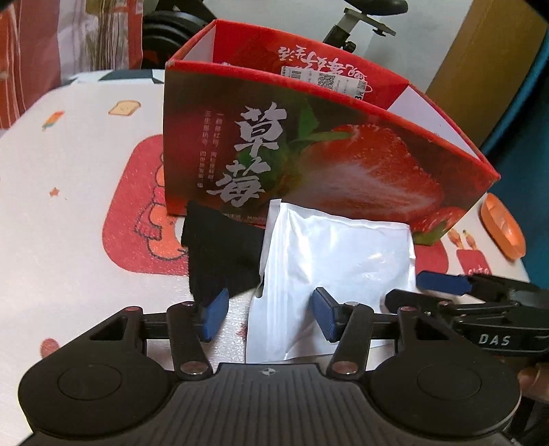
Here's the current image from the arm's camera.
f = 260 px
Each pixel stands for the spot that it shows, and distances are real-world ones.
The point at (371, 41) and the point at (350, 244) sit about 46.9 inches from each other.
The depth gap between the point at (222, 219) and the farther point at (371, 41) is 27.5 inches.
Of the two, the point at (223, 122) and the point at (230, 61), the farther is the point at (230, 61).
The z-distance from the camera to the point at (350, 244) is 7.2 inches.
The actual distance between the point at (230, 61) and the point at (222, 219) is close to 9.6 inches.
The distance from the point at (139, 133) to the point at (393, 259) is 11.6 inches.
